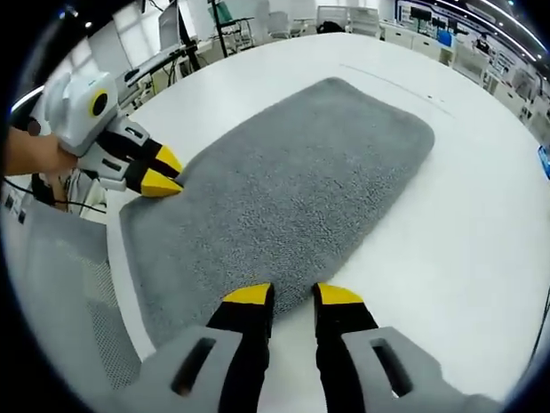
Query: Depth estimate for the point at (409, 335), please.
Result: roughly 8.8 centimeters
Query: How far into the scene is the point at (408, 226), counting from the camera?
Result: roughly 13.1 centimeters
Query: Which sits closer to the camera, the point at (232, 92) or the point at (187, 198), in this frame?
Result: the point at (187, 198)
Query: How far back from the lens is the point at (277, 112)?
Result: roughly 22.3 centimeters
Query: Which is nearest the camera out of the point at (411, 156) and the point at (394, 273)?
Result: the point at (394, 273)
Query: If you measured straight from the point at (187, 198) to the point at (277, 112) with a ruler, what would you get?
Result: roughly 15.3 centimeters
